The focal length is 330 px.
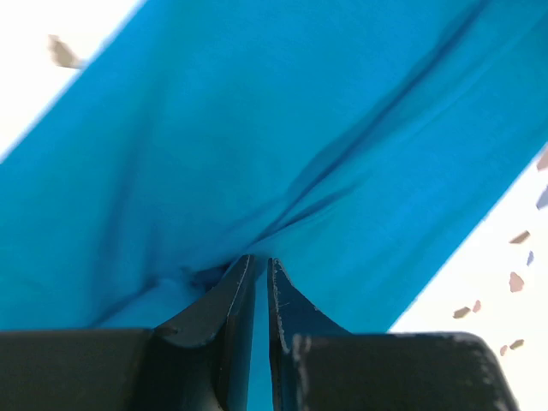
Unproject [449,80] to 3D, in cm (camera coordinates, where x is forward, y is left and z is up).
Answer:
(16.8, -8.7, 6.5)

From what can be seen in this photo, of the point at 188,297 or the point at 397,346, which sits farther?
the point at 188,297

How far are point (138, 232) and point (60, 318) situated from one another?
1.91 inches

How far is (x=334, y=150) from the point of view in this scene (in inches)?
6.25

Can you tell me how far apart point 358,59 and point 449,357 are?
0.481ft

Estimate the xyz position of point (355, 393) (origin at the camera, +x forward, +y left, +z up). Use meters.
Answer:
(0.030, -0.007, -0.017)

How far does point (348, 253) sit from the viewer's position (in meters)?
0.175

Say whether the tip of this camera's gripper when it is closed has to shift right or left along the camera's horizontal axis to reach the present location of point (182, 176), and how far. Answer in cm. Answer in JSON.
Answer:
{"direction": "left", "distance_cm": 3.3}

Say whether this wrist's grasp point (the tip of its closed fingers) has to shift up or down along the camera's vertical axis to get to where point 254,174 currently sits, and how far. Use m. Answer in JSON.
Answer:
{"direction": "up", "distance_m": 0.040}

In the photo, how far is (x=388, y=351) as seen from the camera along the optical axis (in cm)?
3.3

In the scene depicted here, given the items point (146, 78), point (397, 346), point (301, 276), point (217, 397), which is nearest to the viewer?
point (397, 346)

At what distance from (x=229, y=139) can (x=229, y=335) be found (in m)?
0.083

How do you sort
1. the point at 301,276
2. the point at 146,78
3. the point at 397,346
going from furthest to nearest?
the point at 301,276 > the point at 146,78 > the point at 397,346

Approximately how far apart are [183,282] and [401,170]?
0.121m

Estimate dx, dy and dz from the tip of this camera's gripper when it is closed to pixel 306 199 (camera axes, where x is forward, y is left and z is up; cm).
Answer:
(1.1, -2.1, 2.9)

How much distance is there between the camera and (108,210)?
0.439 feet

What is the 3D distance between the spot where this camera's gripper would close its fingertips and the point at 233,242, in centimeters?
1.6

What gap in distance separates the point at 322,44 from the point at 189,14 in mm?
57

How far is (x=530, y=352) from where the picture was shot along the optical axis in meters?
0.249

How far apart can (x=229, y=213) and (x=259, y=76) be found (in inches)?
2.38

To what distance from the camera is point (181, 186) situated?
0.142 m

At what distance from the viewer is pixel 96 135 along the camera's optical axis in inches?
4.92

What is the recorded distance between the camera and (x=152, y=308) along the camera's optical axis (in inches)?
5.75

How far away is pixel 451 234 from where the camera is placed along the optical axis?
0.637 feet

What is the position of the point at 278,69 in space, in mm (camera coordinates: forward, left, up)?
(143, 0, 59)

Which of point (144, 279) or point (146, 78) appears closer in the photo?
point (146, 78)
